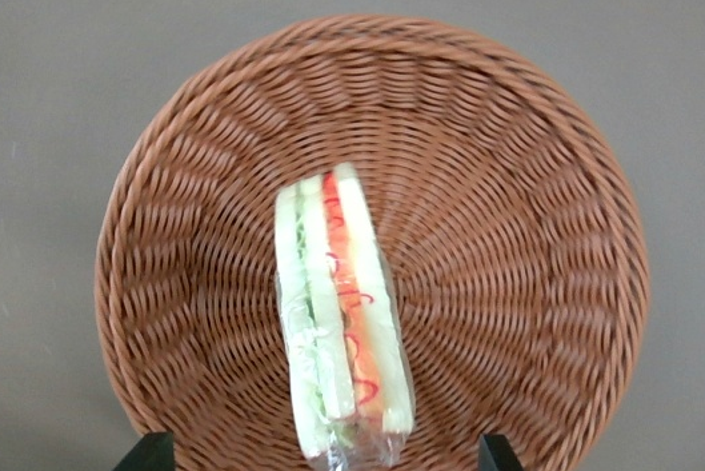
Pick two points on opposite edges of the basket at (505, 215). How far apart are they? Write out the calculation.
Real size ≈ 29.0 cm
Edges: (96, 285), (647, 285)
Apparent size = 647 - 96 = 551 px
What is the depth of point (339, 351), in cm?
22.2
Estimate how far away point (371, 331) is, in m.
0.23
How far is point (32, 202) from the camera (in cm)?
31.4
